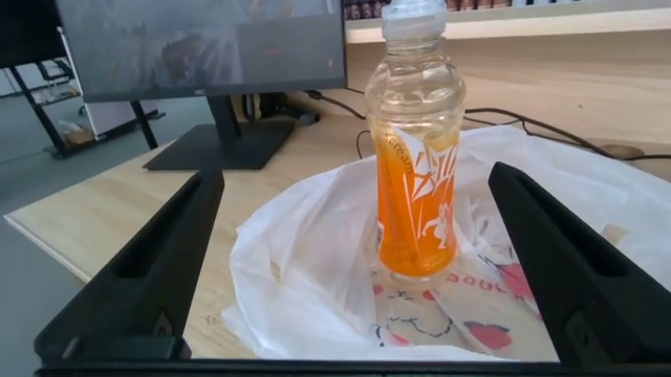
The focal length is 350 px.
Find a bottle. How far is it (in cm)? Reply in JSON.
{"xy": [415, 89], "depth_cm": 21.4}
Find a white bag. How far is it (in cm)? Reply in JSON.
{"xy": [327, 312], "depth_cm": 24.0}
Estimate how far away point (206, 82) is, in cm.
54.5
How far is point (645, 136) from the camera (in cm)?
45.4
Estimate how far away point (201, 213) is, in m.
0.102
